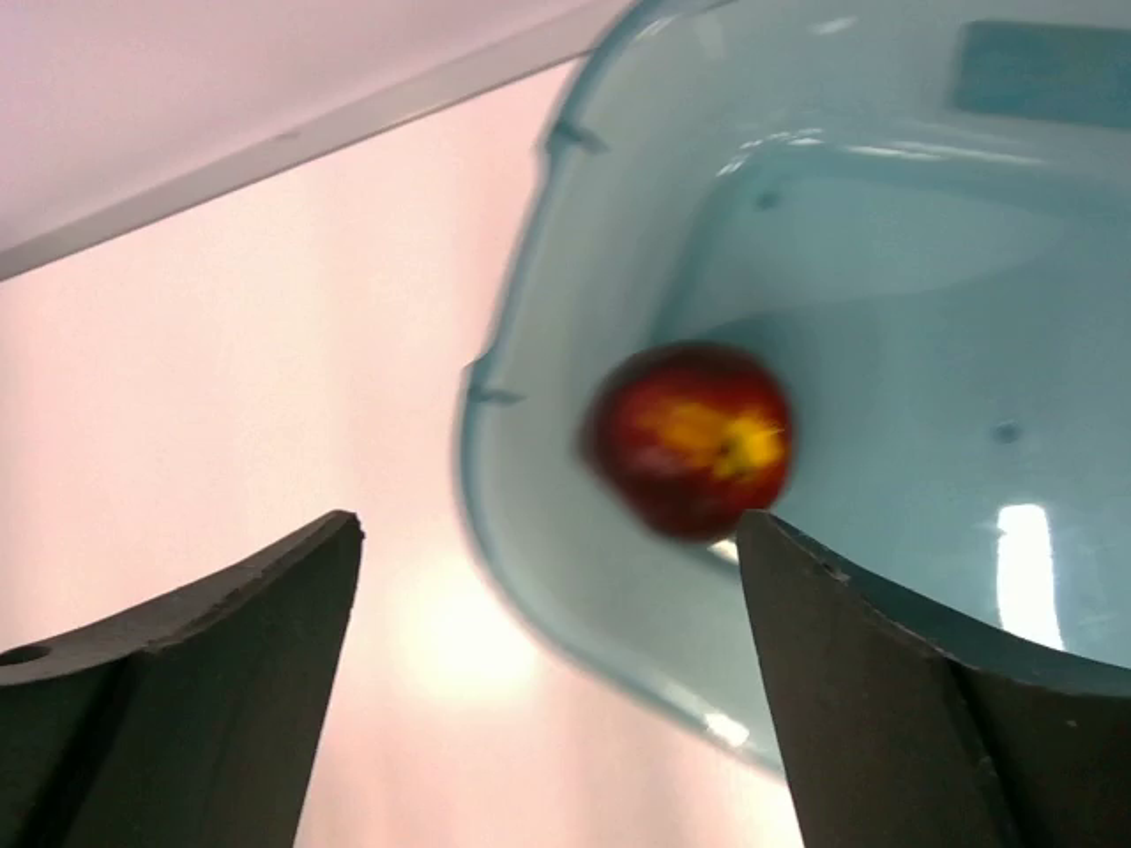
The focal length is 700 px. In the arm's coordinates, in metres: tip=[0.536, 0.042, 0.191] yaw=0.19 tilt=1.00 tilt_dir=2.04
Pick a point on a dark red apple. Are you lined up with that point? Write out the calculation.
Dark red apple: pixel (684, 431)
Spot straight below the gripper: (666, 505)
Error right in the picture ≈ 0.007 m
Error up in the picture ≈ 0.026 m
Picture right, in the arm's axes = (cos(yaw), sin(yaw)) = (cos(0.19), sin(0.19)) = (0.982, 0.189)
Picture up, in the arm's axes = (-sin(yaw), cos(yaw)) = (-0.189, 0.982)
Move = error right * picture right + error up * picture up = 0.007 * (0.982, 0.189) + 0.026 * (-0.189, 0.982) = (0.002, 0.027) m
New position = tip + move = (0.536, 0.042) + (0.002, 0.027) = (0.538, 0.069) m
Distance to move = sqrt(0.002^2 + 0.027^2) = 0.027 m
Lined up (within 0.02 m)? 0.027 >= 0.02, so no
